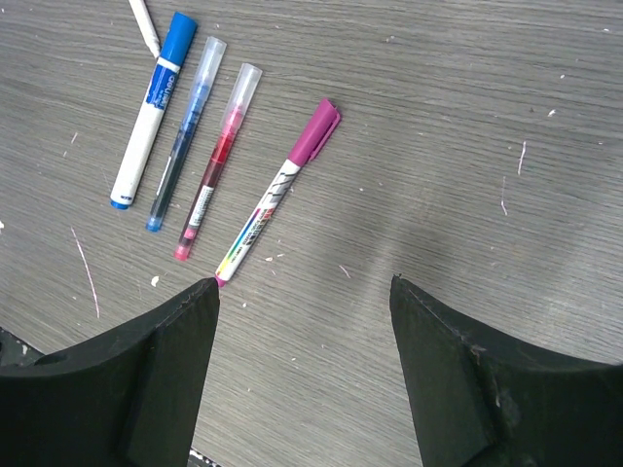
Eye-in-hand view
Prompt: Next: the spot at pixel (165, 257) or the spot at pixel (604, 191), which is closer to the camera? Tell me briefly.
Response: Closer: the spot at pixel (604, 191)

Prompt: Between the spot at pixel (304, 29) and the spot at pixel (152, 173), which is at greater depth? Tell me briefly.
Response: It would be the spot at pixel (152, 173).

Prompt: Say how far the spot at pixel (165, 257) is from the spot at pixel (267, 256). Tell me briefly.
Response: It comes to 8.5 centimeters.

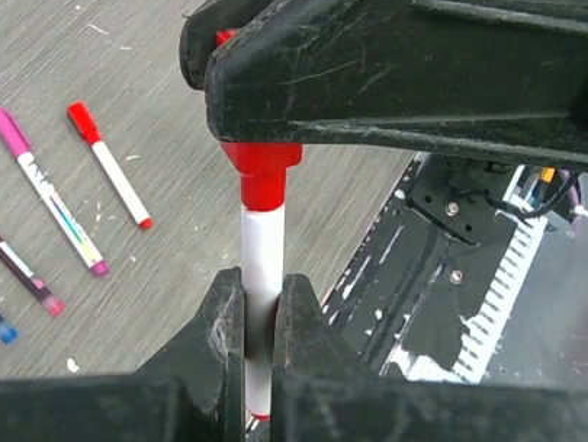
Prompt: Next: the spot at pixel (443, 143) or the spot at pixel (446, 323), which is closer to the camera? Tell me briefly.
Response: Closer: the spot at pixel (443, 143)

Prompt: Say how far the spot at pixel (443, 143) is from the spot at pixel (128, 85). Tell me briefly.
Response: It comes to 36.8 centimeters.

